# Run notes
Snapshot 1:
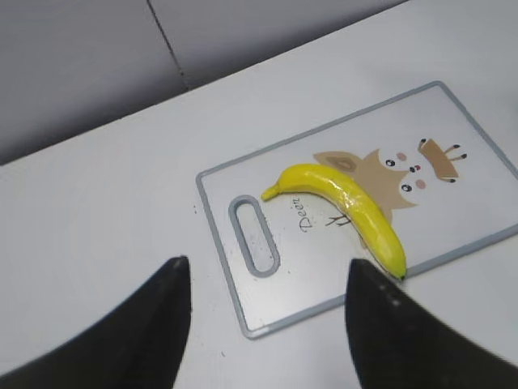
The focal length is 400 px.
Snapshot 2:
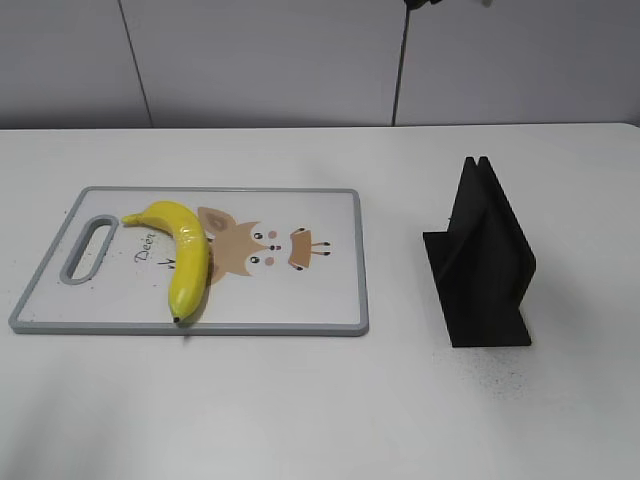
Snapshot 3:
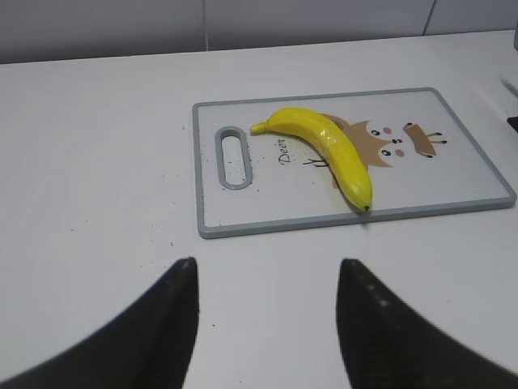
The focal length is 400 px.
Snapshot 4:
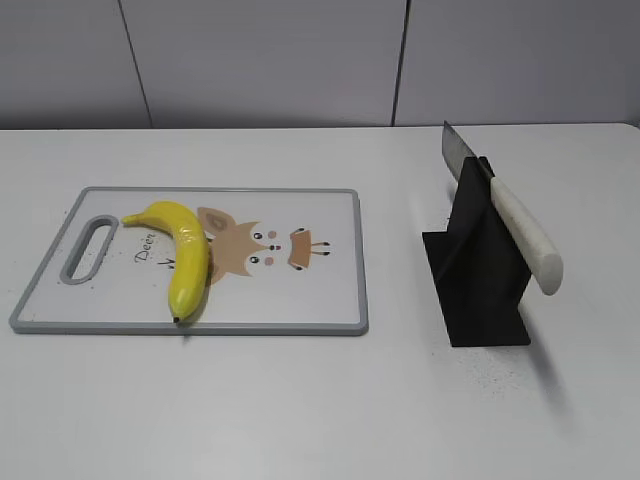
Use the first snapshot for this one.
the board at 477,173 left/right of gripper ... Right
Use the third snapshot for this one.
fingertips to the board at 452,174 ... 432mm
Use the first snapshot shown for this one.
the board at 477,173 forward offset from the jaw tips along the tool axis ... 349mm
